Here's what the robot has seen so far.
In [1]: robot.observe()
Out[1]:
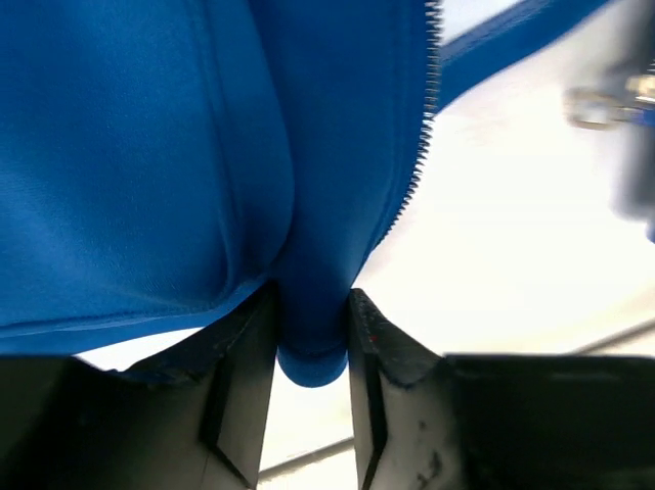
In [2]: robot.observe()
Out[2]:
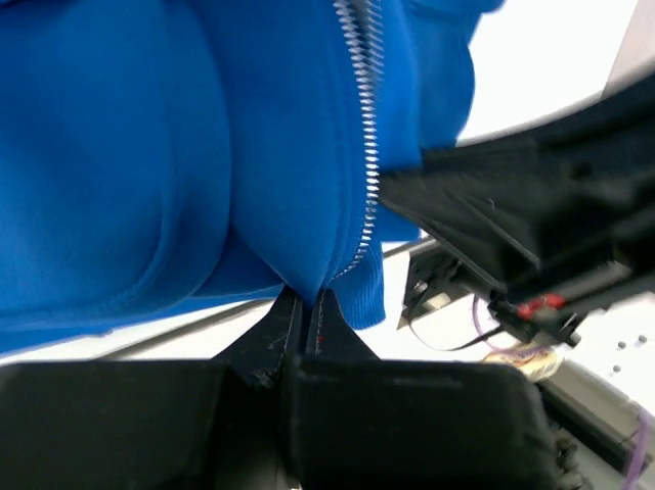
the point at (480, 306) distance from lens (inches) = 23.5
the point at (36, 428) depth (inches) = 1.2
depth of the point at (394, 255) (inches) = 16.8
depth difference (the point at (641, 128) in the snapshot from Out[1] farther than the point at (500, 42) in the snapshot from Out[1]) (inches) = 2.1
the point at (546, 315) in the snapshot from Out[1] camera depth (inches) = 10.7
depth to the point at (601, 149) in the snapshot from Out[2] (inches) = 5.4
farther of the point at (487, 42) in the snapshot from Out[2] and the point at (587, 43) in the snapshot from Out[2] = point at (587, 43) in the snapshot from Out[2]
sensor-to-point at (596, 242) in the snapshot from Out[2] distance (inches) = 5.9
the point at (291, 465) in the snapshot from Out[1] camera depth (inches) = 11.4
